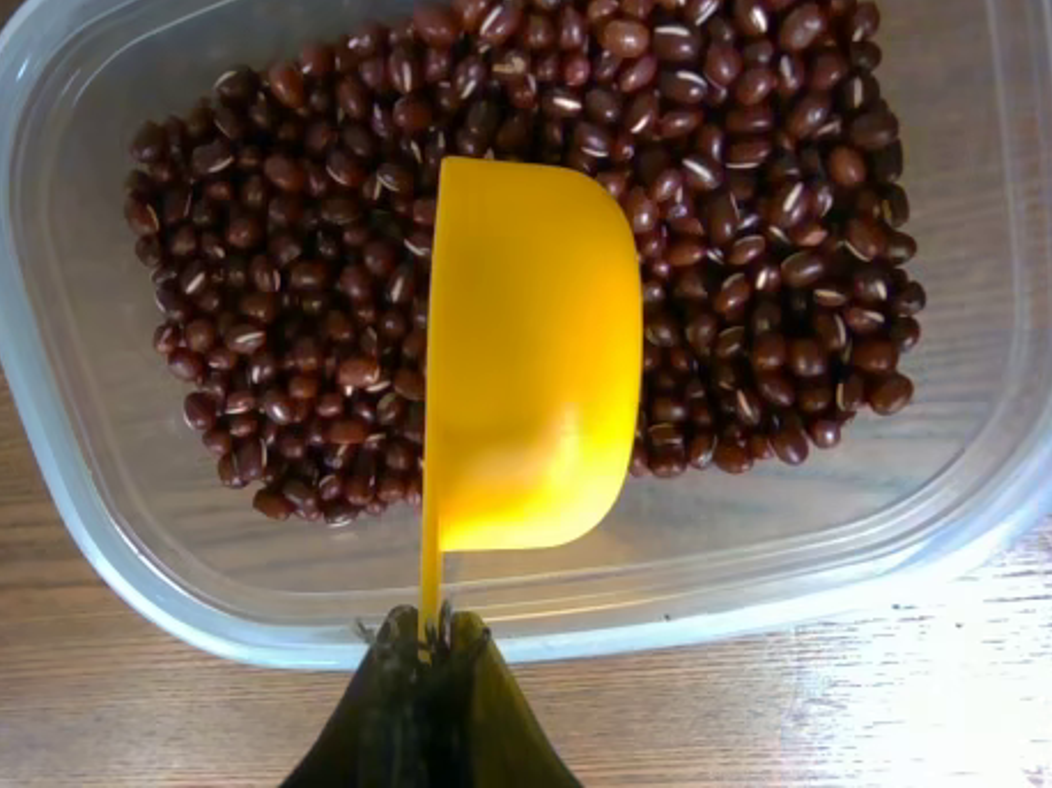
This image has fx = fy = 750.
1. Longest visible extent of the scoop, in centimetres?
6 cm
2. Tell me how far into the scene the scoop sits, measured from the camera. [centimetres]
10 cm
